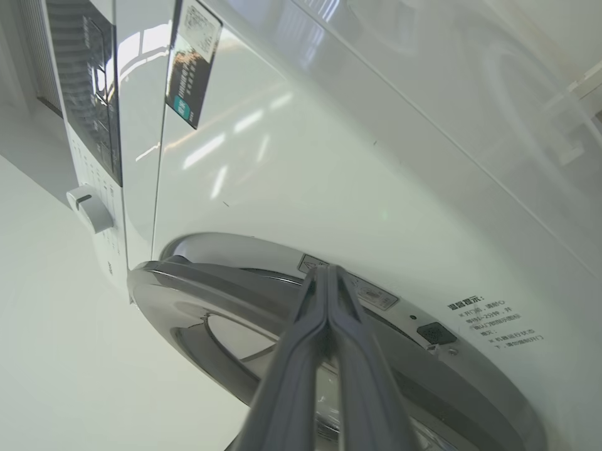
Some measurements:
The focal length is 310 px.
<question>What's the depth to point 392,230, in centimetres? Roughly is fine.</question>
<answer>14</answer>
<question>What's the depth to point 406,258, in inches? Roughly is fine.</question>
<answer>6</answer>
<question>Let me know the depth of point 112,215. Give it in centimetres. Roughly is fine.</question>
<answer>34</answer>
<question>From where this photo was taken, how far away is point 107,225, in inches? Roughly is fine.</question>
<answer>14</answer>
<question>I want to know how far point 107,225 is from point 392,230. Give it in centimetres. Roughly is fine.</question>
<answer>33</answer>
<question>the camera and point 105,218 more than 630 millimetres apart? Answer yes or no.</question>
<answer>no</answer>
